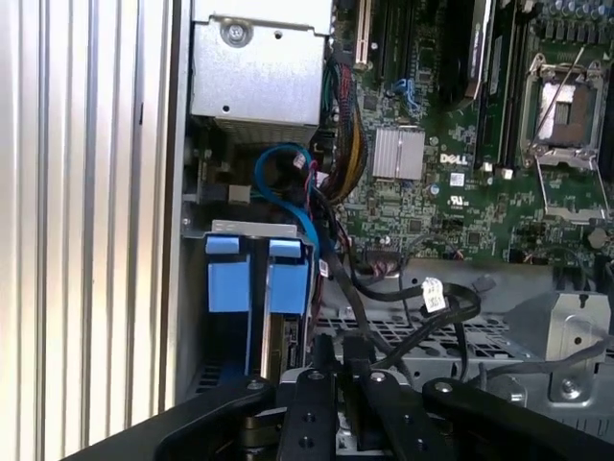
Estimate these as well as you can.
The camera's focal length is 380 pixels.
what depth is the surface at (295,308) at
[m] 0.204 m
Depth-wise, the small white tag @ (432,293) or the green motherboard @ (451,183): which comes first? the small white tag
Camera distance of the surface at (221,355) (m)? 0.300 m
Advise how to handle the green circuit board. Hold it by the edges, avoiding the components.
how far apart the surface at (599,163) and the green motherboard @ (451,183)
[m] 0.147 m
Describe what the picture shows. A black gripper reaches into an open computer case containing a green circuit board, a metal box, bundled cables and blue plastic drive holders, beside a ridged metallic surface.
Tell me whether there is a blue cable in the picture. Yes, there is.
